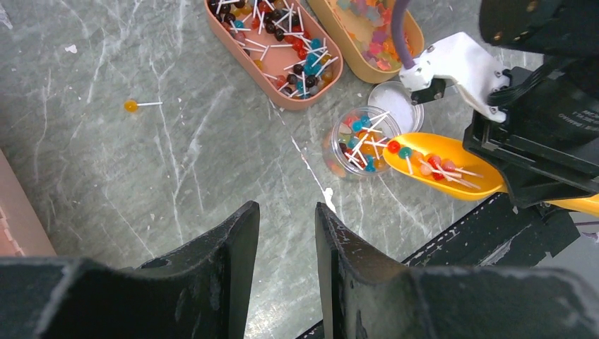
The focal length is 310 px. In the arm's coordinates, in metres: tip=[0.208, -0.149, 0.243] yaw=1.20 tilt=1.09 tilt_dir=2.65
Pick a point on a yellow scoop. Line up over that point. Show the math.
Yellow scoop: pixel (425, 143)
Where the gripper would land: (252, 221)
Gap right in the image ≈ 0.178 m
Gap up in the image ≈ 0.084 m
Image right, in the arm's axes = (cos(yaw), sin(yaw)) = (cos(1.20), sin(1.20)) = (0.362, 0.932)
Image up, in the arm's axes = (-sin(yaw), cos(yaw)) = (-0.932, 0.362)
Move = gap right * image right + gap up * image up = 0.178 * (0.362, 0.932) + 0.084 * (-0.932, 0.362) = (-0.014, 0.196) m
New position = tip + move = (0.208, -0.149) + (-0.014, 0.196) = (0.194, 0.047) m
Length of the move = sqrt((-0.014)^2 + 0.196^2) = 0.196 m
Lined up already (within 0.02 m)? 0.196 >= 0.02, so no
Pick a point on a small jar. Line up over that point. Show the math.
Small jar: pixel (342, 167)
Where the gripper would land: (252, 221)
Gap right in the image ≈ 0.101 m
Gap up in the image ≈ 0.064 m
Image right, in the arm's axes = (cos(yaw), sin(yaw)) = (cos(1.20), sin(1.20)) = (0.362, 0.932)
Image up, in the arm's axes = (-sin(yaw), cos(yaw)) = (-0.932, 0.362)
Move = gap right * image right + gap up * image up = 0.101 * (0.362, 0.932) + 0.064 * (-0.932, 0.362) = (-0.023, 0.117) m
New position = tip + move = (0.208, -0.149) + (-0.023, 0.117) = (0.185, -0.032) m
Length of the move = sqrt((-0.023)^2 + 0.117^2) = 0.119 m
Lined up already (within 0.02 m)? 0.119 >= 0.02, so no
